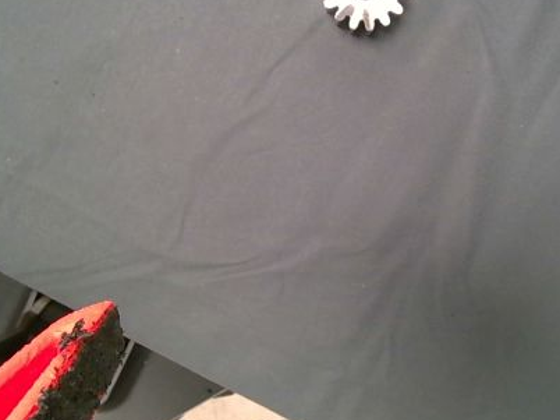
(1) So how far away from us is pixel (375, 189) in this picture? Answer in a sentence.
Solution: The distance between the camera and pixel (375, 189) comes out to 0.354 m.
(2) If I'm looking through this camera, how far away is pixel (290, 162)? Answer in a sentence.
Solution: Along the camera's viewing axis, pixel (290, 162) is 0.356 m out.
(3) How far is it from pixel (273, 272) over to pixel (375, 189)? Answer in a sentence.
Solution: In the real scene, pixel (273, 272) and pixel (375, 189) are separated by 0.091 m, point to point.
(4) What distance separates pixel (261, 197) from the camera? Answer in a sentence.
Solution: Relative to the camera, pixel (261, 197) sits at a depth of 0.364 m.
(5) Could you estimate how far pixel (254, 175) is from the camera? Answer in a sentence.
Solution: Pixel (254, 175) lies at roughly 0.361 m from the camera.
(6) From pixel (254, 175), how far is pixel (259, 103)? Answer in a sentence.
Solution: distance from pixel (254, 175) to pixel (259, 103) is roughly 0.047 m
